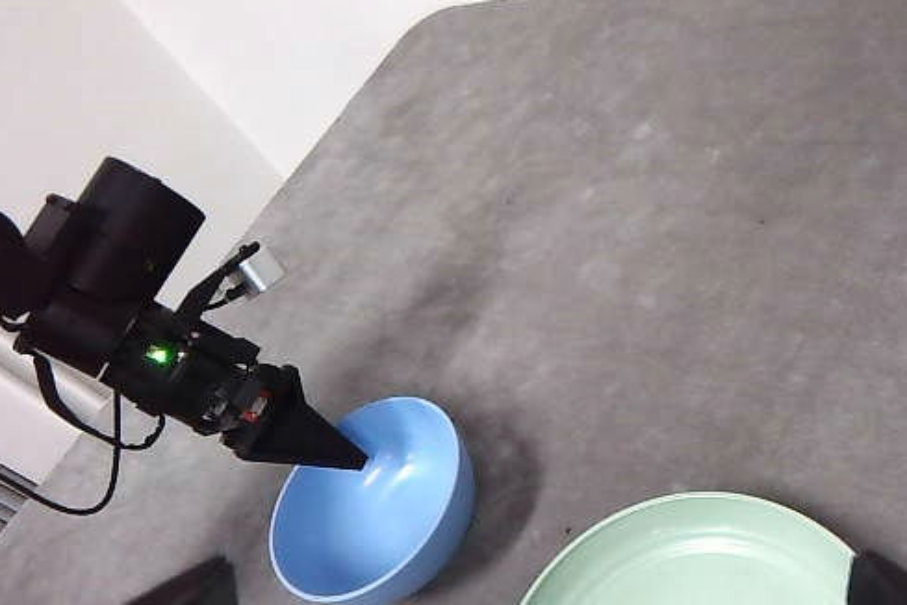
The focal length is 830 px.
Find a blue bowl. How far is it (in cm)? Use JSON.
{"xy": [360, 539], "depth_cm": 53.5}
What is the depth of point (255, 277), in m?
0.492
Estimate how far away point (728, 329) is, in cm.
51.5
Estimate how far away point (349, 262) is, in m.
0.764
